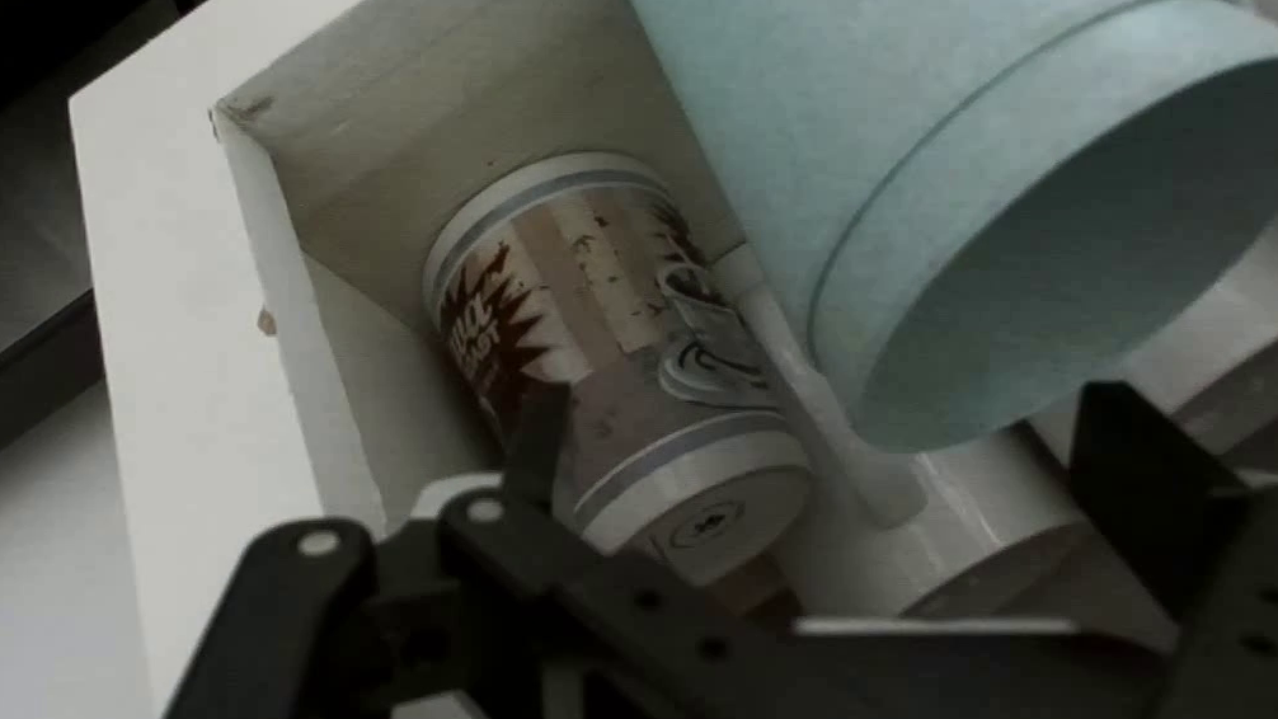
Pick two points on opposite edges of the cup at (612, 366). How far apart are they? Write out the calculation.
True span ≈ 13.2 cm
Endpoints: (505, 178), (728, 570)
Apparent span = sqrt((728 - 505)^2 + (570 - 178)^2) = 451 px
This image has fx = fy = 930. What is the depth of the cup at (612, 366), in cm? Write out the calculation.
Distance from the camera = focal length * true span / apparent span = 930 * 13.2 / 451 = 27.2 cm
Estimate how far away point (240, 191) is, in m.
0.208
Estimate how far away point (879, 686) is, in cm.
8.8
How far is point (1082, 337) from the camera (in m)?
0.178
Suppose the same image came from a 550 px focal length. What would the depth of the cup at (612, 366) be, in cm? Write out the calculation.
Distance from the camera = focal length * true span / apparent span = 550 * 13.2 / 451 = 16.1 cm
